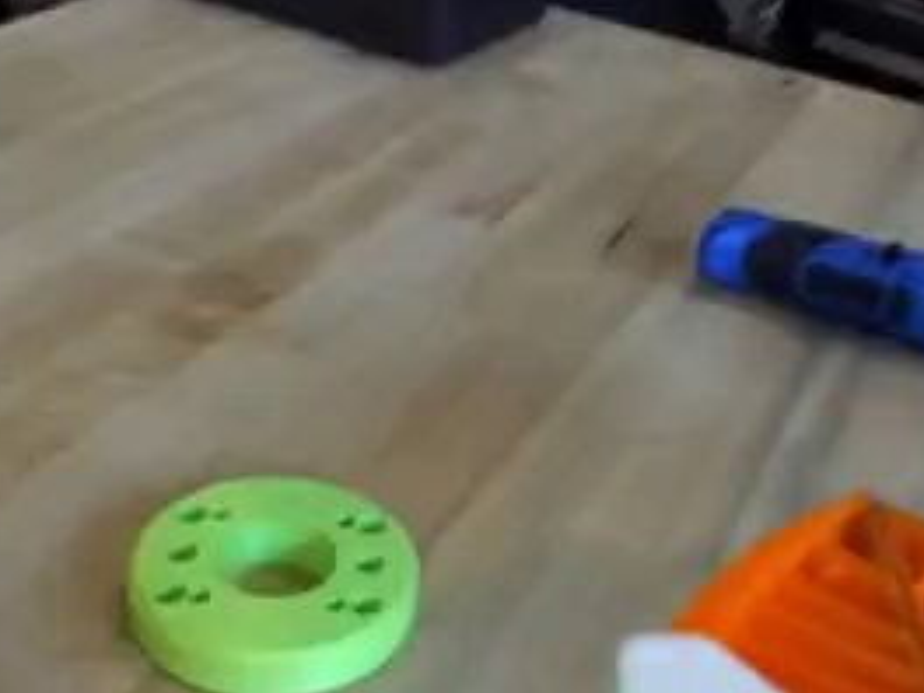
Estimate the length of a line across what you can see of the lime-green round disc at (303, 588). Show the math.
Physical span: about 8.7 cm
Endpoints: (127, 588), (418, 588)
Span in pixels = 418 - 127 = 291 px
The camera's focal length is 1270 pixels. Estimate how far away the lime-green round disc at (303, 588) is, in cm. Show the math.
Distance from the camera = focal length * physical span / span in pixels = 1270 * 8.7 / 291 = 38.0 cm
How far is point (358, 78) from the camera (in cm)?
80.1
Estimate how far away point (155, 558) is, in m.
0.394
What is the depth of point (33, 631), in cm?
38.9
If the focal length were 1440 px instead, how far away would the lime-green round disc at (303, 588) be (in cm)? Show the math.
Distance from the camera = focal length * physical span / span in pixels = 1440 * 8.7 / 291 = 43.1 cm
